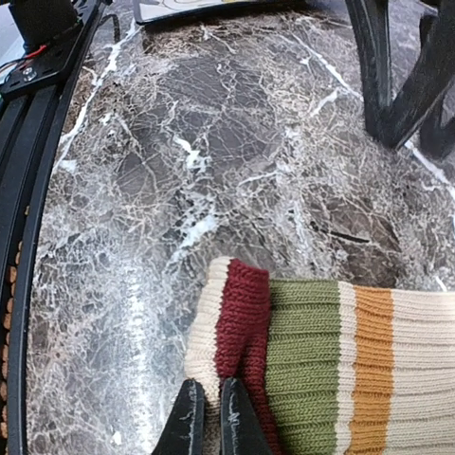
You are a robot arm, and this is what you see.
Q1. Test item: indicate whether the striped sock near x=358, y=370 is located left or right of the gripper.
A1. right

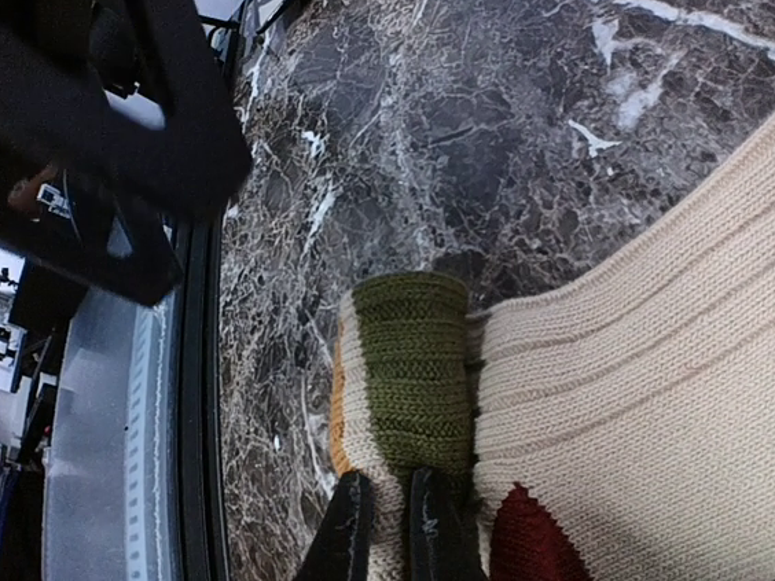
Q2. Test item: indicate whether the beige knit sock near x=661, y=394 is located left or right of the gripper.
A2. right

